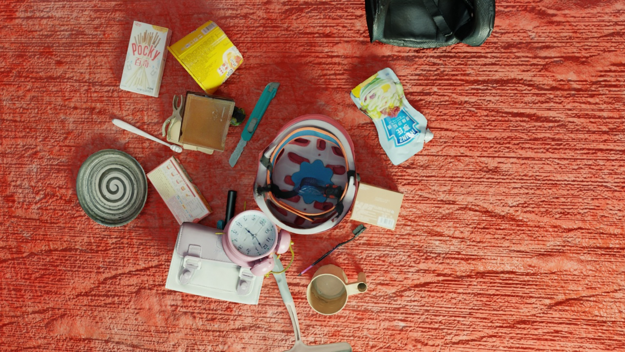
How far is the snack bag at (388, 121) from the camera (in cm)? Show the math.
Edge pixels: (368, 77), (418, 152)
Actual span across the view ≈ 19.2 cm
Span in the image = √((418 − 368)² + (152 − 77)²) = 90 px
Focal length ≈ 450 px
Distance = focal length × actual span ÷ span in the image = 450 × 19.2 ÷ 90 = 96.0 cm
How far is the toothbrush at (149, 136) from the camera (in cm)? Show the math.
Edge pixels: (112, 120), (182, 151)
Actual span across the view ≈ 17.6 cm
Span in the image = √((182 − 112)² + (151 − 120)²) = 77 px
Distance = focal length × actual span ÷ span in the image = 450 × 17.6 ÷ 77 = 102.9 cm
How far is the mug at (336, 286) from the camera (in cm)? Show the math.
Edge pixels: (306, 288), (367, 288)
Actual span across the view ≈ 12.8 cm
Span in the image = 367 − 306 = 61 px
Distance = focal length × actual span ÷ span in the image = 450 × 12.8 ÷ 61 = 94.4 cm
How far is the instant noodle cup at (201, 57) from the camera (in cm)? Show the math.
Edge pixels: (188, 34), (227, 79)
Actual span across the view ≈ 12.7 cm
Span in the image = √((227 − 188)² + (79 − 34)²) = 60 px
Distance = focal length × actual span ÷ span in the image = 450 × 12.7 ÷ 60 = 95.2 cm
